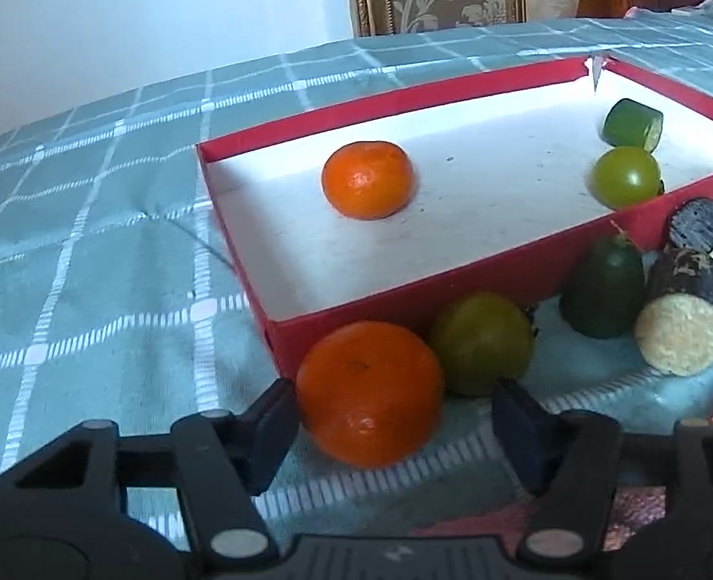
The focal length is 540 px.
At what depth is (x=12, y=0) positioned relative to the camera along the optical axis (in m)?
0.618

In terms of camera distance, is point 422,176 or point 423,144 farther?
point 423,144

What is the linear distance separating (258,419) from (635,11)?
1.239 m

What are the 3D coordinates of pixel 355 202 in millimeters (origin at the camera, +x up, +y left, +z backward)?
(41, 1, -255)

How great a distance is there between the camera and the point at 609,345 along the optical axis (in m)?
0.183

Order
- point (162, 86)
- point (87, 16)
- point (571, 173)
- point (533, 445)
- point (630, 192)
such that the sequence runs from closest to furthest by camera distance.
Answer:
point (533, 445), point (630, 192), point (571, 173), point (162, 86), point (87, 16)

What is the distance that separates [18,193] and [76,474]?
400 mm

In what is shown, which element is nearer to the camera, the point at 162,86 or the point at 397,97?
the point at 397,97

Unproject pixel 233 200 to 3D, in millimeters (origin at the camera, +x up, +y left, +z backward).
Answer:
(51, 72, -307)

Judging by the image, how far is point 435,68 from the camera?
0.499 meters

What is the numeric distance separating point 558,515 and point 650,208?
0.172 m

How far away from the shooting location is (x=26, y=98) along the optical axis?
0.710m

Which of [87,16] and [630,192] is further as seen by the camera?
[87,16]

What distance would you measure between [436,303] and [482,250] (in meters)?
0.069

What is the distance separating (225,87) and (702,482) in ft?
1.849

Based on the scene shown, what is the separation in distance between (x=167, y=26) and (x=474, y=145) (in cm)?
67.3

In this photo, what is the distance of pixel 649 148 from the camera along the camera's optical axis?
0.289m

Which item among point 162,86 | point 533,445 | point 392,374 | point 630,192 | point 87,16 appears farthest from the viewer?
point 87,16

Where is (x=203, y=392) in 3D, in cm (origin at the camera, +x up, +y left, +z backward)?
(-3.8, 5.7, -19.4)

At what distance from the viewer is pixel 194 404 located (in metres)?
0.190

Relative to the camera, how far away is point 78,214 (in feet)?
1.092

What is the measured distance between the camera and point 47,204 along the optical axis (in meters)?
0.357

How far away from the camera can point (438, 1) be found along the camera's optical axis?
0.875 meters
